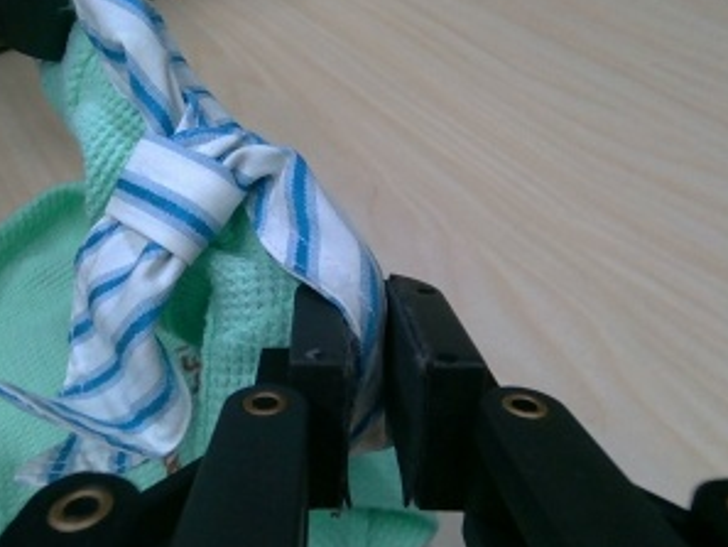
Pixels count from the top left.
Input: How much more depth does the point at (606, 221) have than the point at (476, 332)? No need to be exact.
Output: About 3 centimetres.
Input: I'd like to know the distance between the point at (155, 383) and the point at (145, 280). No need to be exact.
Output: About 2 centimetres.
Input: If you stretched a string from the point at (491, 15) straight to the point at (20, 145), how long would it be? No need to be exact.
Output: About 26 centimetres.
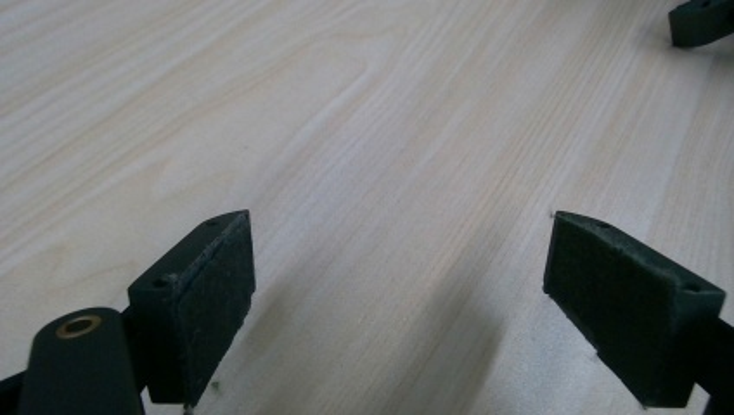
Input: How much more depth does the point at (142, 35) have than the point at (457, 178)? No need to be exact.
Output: About 2 centimetres.
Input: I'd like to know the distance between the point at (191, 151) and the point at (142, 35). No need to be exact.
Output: About 7 centimetres.
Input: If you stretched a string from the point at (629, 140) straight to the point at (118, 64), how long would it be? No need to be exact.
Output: About 21 centimetres.
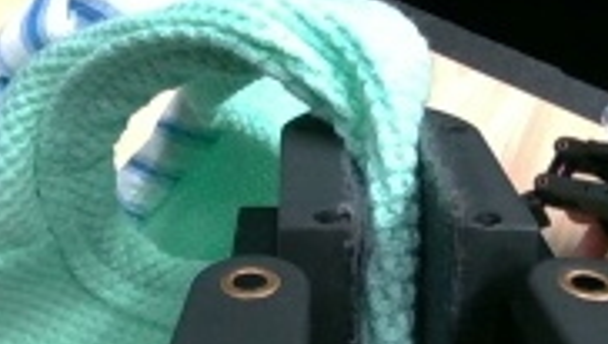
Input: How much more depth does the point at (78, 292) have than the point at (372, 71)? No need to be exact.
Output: About 4 centimetres.
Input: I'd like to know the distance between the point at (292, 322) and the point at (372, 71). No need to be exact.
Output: About 4 centimetres.
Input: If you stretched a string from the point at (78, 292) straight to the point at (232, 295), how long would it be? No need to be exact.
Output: About 8 centimetres.
